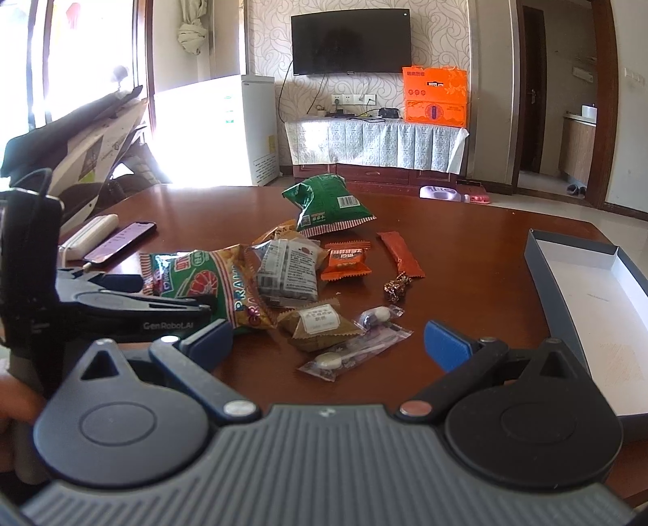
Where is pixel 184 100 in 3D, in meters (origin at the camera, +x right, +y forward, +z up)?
(-1.079, 1.842, 1.096)

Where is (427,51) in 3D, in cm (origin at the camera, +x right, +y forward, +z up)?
(73.7, 183.7, 149.3)

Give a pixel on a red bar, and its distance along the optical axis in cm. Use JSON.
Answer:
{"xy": [401, 253], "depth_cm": 37.2}

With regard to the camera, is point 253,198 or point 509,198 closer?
point 253,198

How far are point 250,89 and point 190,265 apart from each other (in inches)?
77.95

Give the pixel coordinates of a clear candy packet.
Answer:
(357, 352)

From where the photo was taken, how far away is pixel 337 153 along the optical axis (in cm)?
201.9

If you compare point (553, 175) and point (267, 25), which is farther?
point (553, 175)

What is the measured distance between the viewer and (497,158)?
2.030 m

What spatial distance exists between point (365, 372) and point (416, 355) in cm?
4.8

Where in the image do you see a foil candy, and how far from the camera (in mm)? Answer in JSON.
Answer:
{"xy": [397, 287], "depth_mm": 309}

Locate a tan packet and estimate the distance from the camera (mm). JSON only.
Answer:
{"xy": [320, 324], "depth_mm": 245}

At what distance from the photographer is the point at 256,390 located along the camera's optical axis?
0.213 m

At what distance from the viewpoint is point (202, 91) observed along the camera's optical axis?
1.778m

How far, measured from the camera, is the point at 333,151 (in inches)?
79.51

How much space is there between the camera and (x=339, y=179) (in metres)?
0.476

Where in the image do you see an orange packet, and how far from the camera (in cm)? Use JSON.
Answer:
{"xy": [346, 261], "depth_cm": 34.0}

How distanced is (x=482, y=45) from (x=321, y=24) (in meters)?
1.243

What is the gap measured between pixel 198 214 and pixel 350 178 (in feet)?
5.360

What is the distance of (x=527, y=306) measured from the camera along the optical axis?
0.913 ft

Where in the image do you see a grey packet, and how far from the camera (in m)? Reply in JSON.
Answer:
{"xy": [288, 271], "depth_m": 0.314}

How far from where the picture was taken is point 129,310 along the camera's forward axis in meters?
0.143

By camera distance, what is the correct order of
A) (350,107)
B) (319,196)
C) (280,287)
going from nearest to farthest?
(280,287) < (319,196) < (350,107)
